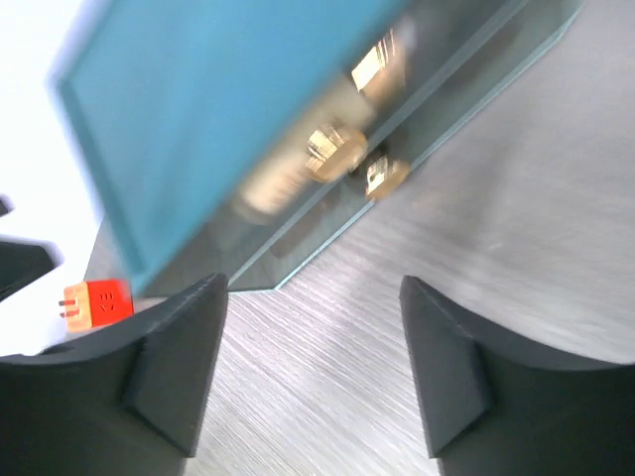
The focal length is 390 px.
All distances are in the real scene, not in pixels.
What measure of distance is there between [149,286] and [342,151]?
0.158 metres

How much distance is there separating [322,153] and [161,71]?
0.139 meters

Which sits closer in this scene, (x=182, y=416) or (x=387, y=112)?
(x=182, y=416)

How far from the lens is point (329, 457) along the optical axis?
35.5cm

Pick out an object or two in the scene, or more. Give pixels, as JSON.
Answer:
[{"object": "clear drawer fronts", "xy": [417, 110]}, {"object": "small red-orange block", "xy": [97, 302]}]

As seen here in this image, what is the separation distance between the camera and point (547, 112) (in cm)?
28.7

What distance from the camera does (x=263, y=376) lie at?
1.319ft

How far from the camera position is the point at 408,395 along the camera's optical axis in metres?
0.323

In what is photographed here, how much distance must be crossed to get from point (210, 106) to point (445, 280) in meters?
0.219

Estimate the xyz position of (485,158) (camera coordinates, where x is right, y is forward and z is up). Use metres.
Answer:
(0.132, 0.308, 0.063)

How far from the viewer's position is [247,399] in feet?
1.346

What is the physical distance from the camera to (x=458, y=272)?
311 mm

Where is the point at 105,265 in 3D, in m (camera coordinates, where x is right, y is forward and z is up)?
(-0.316, 0.572, -0.041)

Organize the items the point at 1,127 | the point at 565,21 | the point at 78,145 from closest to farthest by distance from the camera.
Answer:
1. the point at 565,21
2. the point at 78,145
3. the point at 1,127

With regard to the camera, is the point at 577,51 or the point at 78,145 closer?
the point at 577,51

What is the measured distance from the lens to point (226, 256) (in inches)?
11.32

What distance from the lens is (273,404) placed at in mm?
392

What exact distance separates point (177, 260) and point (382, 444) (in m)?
0.232
